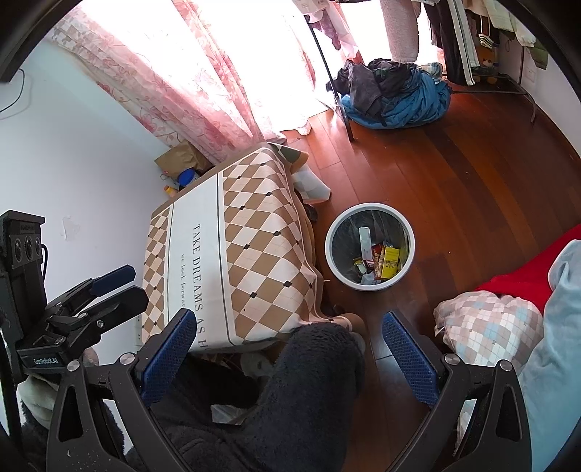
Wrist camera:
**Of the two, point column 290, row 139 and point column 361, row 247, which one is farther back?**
Point column 290, row 139.

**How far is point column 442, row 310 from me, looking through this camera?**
Around 433 mm.

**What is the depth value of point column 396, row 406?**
Around 586 mm.

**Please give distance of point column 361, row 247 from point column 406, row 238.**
Around 180 mm.

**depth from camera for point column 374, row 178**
Around 947 mm.

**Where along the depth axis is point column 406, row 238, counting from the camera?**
Around 551 mm.

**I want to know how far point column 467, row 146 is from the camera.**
Around 777 mm.

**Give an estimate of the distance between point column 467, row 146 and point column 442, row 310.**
Around 914 mm.

